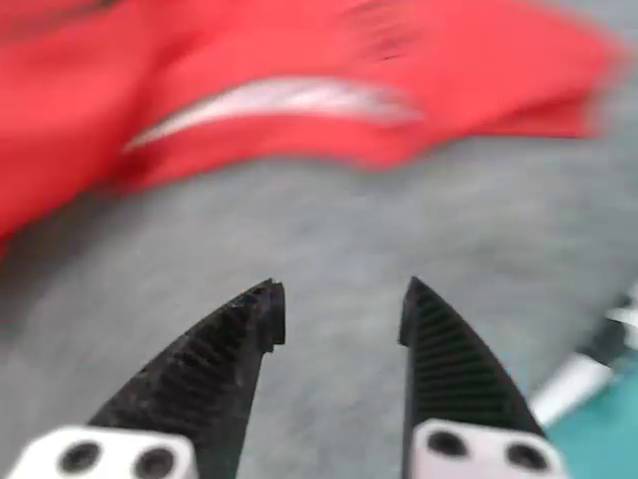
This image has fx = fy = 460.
Say whether point (218, 368) is located less than 20cm from the camera that shot this.
Answer: Yes
Camera distance of point (634, 449)? Tell me briefly.
Answer: Depth: 18.6cm.
From where this photo was taken, how far away is point (351, 180)? Tell me briefly.
Answer: Estimated at 19.0cm.
Find which of point (109, 150) and point (491, 410) lies farther from the camera. Tell me briefly.
Answer: Point (109, 150), I'd say.
Point (437, 265): less than 10cm from camera?
Answer: No
What distance is point (168, 320) from the camera at? Tell me briefly.
Answer: Looks like 20.8cm.
